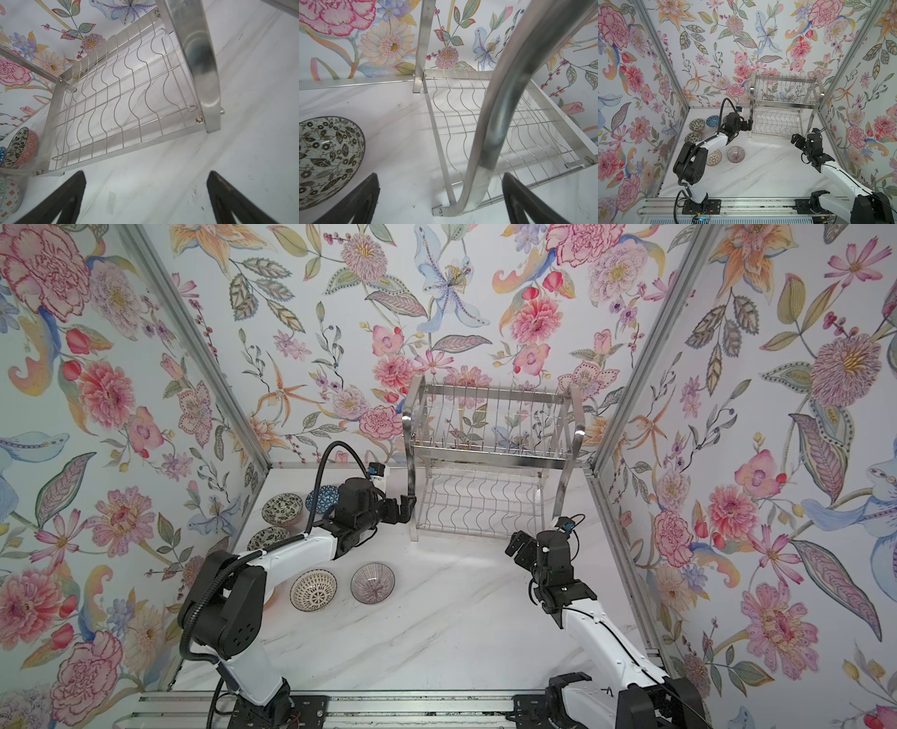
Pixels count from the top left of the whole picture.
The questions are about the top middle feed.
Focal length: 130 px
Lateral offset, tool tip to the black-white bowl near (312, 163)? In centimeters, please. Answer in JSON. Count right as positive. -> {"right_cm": -20.4}
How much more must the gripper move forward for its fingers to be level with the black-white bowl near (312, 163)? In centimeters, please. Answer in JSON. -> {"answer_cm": 8.4}
